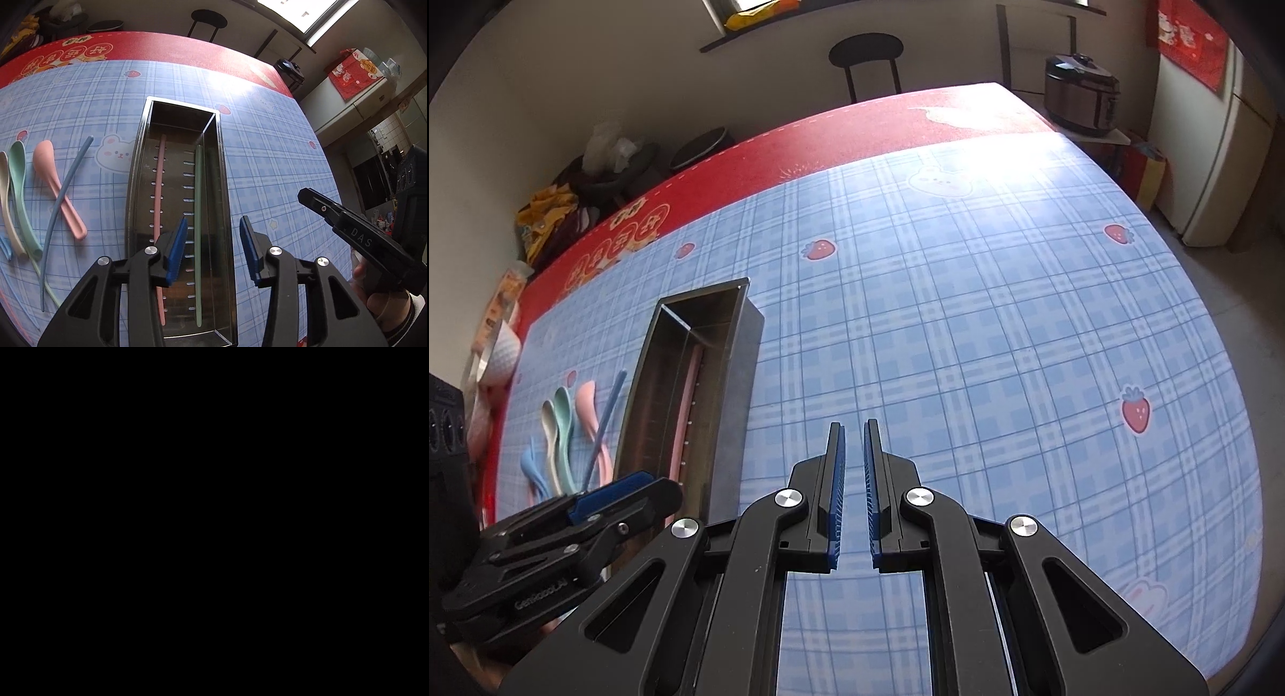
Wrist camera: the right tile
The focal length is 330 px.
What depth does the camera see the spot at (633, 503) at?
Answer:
That's 12 centimetres.
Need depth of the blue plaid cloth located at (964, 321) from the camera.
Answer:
Depth: 21 centimetres.
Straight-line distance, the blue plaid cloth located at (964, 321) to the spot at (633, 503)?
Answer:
I'd say 22 centimetres.
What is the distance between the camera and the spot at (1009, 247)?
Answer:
Depth: 22 centimetres.
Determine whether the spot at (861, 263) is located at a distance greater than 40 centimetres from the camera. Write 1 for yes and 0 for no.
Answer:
0
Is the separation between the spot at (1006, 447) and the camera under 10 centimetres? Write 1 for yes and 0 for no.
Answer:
0
